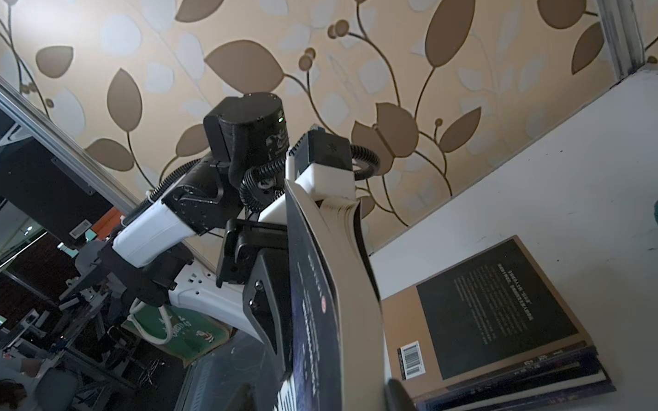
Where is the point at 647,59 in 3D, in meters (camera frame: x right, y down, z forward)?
(0.617, -0.263, 0.656)

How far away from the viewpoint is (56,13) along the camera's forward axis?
57.3 centimetres

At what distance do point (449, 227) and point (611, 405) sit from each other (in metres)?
0.367

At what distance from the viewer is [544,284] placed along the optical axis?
1.156 ft

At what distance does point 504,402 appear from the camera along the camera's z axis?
0.354 m

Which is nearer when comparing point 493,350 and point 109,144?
point 493,350

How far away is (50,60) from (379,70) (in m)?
0.663

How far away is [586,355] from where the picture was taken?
1.025ft

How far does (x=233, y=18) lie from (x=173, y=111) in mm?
219

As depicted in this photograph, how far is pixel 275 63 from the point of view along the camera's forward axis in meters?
0.642

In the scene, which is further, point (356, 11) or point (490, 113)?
point (490, 113)

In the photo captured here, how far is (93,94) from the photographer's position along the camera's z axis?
2.085 ft

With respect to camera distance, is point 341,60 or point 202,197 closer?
point 202,197

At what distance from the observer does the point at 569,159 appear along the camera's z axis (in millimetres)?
582

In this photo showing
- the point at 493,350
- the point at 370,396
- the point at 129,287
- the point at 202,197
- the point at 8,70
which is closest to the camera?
the point at 370,396

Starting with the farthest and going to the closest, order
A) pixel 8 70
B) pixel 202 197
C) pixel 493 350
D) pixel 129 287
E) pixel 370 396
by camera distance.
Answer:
pixel 8 70 > pixel 129 287 > pixel 493 350 > pixel 202 197 > pixel 370 396

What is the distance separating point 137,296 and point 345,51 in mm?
558

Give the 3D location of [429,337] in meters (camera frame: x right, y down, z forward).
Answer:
(0.127, 0.158, 0.395)

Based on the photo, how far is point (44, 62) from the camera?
0.603 meters

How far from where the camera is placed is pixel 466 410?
1.204ft

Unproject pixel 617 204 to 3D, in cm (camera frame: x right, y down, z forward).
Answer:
(40.9, 0.1, 46.6)

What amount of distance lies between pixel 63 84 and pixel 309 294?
79.7 cm

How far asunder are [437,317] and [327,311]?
0.365m
